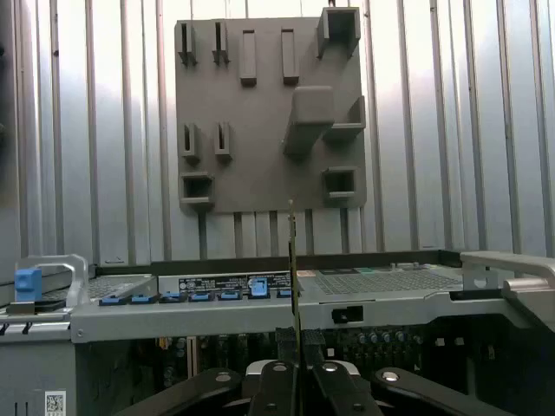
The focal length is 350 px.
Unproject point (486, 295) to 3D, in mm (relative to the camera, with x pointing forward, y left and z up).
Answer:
(233, -144, -57)

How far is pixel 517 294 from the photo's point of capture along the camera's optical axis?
0.727 feet

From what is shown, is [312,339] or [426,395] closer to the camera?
[426,395]

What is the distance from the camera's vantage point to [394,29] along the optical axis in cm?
39.7

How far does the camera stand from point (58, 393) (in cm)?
21.3

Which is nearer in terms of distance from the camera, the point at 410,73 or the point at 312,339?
the point at 312,339

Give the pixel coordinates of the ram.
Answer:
(291, 261)

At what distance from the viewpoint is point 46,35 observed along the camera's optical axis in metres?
0.386

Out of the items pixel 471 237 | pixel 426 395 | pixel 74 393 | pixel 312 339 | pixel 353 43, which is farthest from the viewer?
pixel 471 237

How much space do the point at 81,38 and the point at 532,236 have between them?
0.561 metres

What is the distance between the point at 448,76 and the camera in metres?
0.396

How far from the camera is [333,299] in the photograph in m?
0.224

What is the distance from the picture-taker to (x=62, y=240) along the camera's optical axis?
37.7 cm

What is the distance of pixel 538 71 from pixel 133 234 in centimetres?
50.3

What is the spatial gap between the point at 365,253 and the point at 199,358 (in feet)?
0.670

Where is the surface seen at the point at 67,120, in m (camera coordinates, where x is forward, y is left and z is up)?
(0.381, 0.234, 0.104)

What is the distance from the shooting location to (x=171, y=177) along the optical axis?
38.3cm

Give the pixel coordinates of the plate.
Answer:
(260,113)

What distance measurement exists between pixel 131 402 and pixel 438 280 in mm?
282
